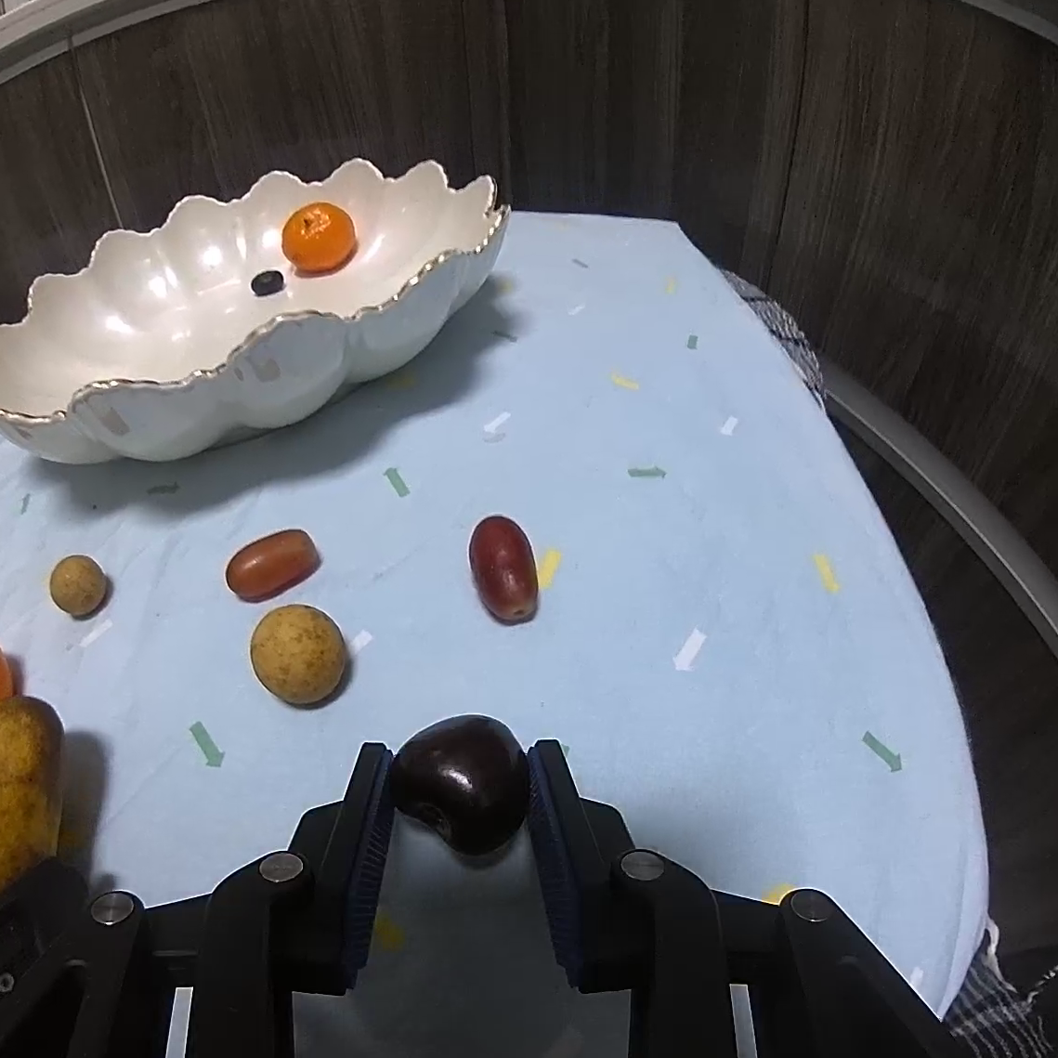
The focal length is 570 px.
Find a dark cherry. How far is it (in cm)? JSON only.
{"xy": [462, 784], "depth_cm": 10.6}
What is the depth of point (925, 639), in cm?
14.2
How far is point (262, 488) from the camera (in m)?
0.208
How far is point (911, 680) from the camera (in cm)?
13.6
